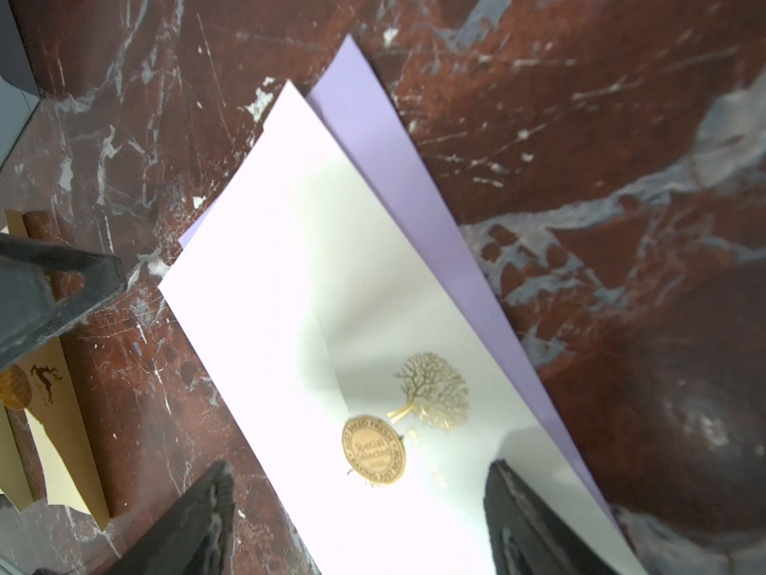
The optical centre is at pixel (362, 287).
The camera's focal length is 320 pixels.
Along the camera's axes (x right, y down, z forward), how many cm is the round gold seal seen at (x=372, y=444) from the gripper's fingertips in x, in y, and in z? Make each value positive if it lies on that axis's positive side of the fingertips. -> [0.5, 0.1, 2.1]
